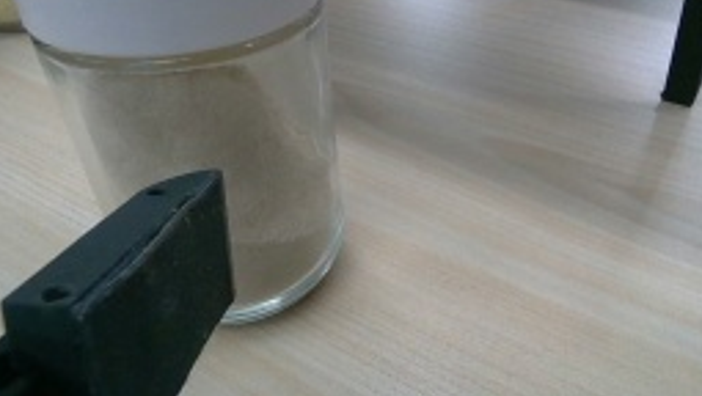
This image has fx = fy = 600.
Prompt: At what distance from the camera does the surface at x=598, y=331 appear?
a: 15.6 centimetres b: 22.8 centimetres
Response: a

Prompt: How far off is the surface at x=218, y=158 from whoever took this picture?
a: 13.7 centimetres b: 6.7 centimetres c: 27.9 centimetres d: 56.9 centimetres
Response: a

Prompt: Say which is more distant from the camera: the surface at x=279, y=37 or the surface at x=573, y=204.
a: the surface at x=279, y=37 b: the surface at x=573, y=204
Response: b

